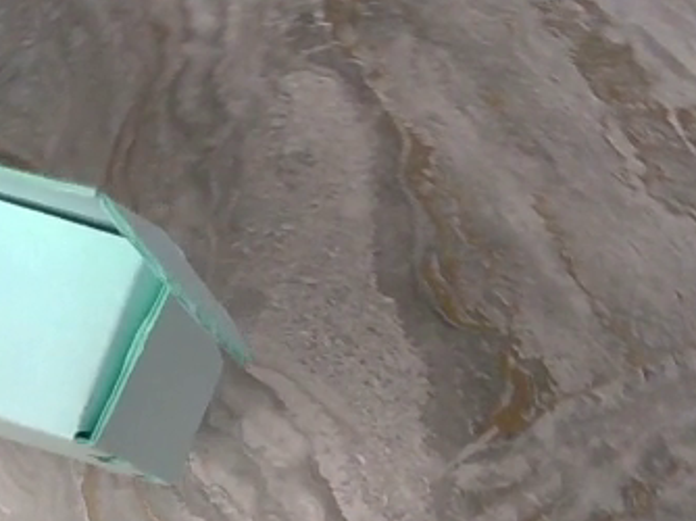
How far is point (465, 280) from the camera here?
0.998 feet

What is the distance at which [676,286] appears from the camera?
307 mm

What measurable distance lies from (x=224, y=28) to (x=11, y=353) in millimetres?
225

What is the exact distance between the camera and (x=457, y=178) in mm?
320

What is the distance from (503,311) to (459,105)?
89 mm

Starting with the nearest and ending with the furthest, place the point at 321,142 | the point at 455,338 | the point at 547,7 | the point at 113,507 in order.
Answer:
1. the point at 113,507
2. the point at 455,338
3. the point at 321,142
4. the point at 547,7

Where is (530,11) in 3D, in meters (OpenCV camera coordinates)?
(0.078, -0.107, 0.353)

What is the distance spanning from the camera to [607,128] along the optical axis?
332 millimetres

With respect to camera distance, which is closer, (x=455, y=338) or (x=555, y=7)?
(x=455, y=338)

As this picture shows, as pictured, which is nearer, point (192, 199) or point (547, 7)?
point (192, 199)

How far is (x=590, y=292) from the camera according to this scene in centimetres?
30.5

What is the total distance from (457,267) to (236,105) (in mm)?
110

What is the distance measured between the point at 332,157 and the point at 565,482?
14.7 cm

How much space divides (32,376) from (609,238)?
0.231 metres

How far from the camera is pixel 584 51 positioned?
0.346m

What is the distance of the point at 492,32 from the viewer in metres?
0.348

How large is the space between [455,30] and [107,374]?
0.247 meters

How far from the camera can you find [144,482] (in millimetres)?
270

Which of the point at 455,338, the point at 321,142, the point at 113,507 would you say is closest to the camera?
the point at 113,507

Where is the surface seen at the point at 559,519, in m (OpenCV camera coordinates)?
(0.070, 0.087, 0.273)

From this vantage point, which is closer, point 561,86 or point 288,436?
point 288,436

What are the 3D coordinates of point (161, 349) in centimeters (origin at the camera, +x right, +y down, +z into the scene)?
(-3.8, 1.8, 16.5)

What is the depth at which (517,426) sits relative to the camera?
28.4cm
